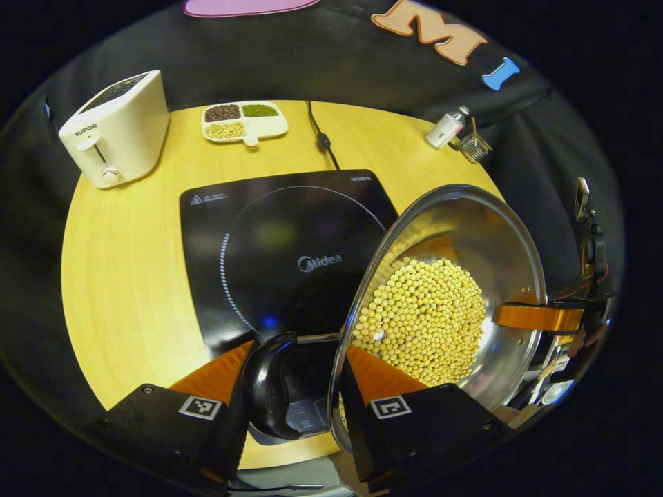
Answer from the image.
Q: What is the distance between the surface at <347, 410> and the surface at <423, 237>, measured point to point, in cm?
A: 17.2 centimeters
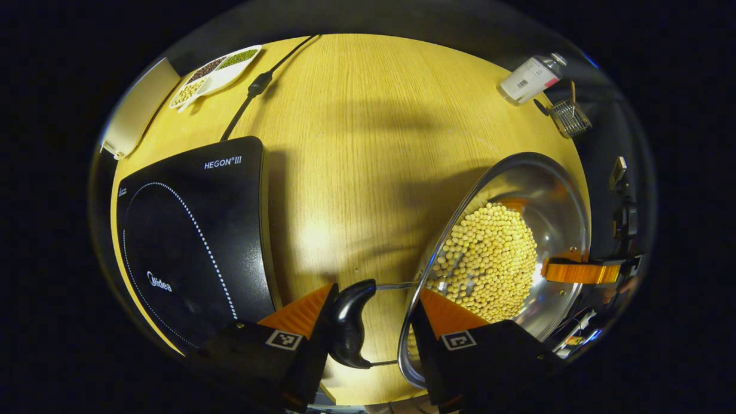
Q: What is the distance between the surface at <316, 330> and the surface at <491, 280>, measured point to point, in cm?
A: 18.7 centimeters
